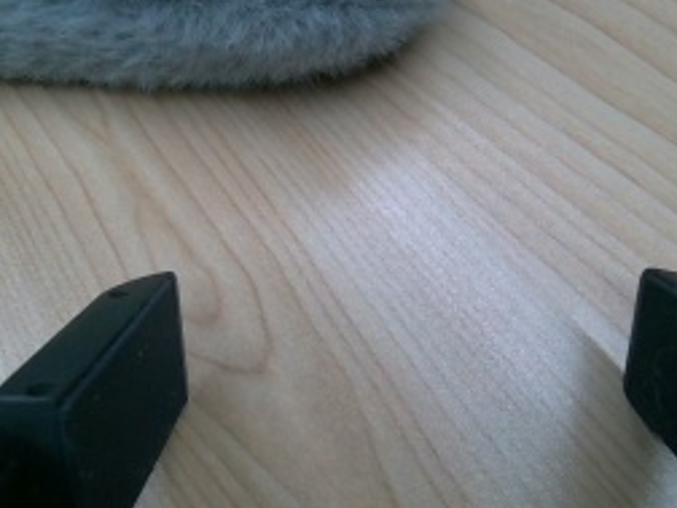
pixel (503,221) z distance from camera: 12.0 cm
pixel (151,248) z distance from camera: 11.7 cm
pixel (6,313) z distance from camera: 11.0 cm
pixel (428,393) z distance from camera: 10.2 cm
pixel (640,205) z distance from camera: 12.1 cm
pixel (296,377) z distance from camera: 10.4 cm
